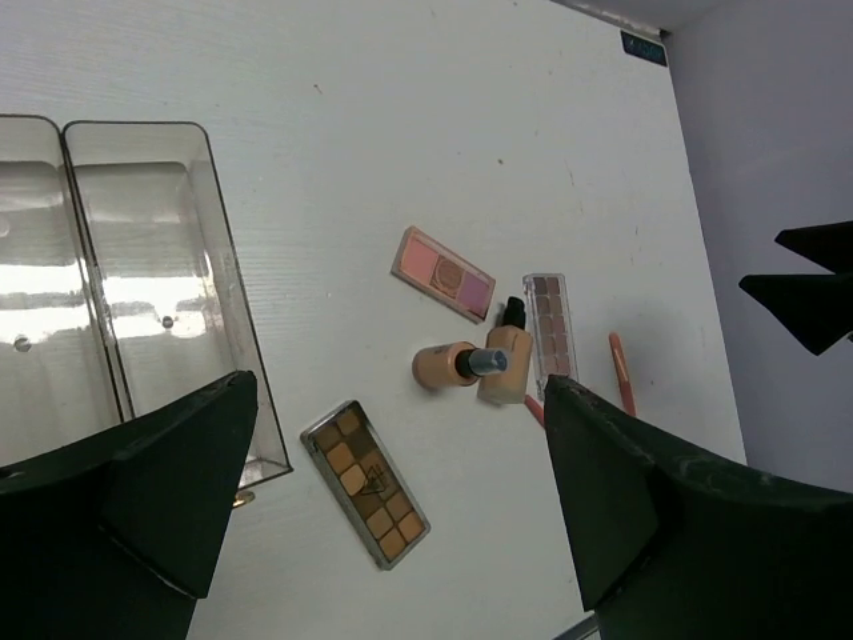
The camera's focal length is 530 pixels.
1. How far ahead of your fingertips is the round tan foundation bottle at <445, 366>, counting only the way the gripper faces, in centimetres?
15.8
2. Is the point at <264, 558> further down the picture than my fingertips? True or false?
true
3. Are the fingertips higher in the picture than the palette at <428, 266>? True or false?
false
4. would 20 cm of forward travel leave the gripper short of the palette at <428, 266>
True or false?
true
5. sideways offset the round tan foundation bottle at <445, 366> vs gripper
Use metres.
0.028 right
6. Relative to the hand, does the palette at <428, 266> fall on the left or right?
right
